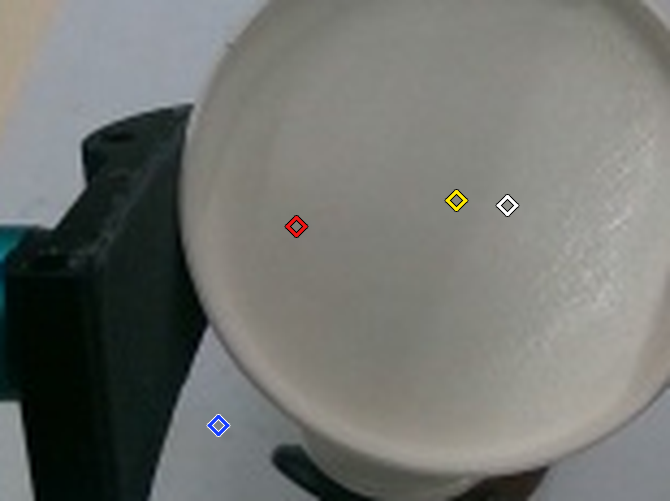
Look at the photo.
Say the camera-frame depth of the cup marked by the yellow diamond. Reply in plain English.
The distance between the lens and the cup marked by the yellow diamond is 3.5 inches.
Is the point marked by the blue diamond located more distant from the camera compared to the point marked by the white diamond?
yep
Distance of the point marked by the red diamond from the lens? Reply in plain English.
From the lens, the point marked by the red diamond is about 3.6 inches away.
